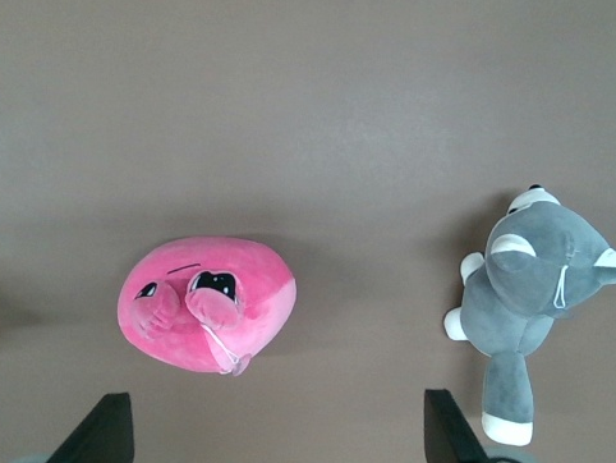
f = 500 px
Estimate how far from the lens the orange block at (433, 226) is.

Not in view

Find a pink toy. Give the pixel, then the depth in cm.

(207, 301), 43cm

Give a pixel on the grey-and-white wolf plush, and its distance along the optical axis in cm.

(532, 287), 48cm

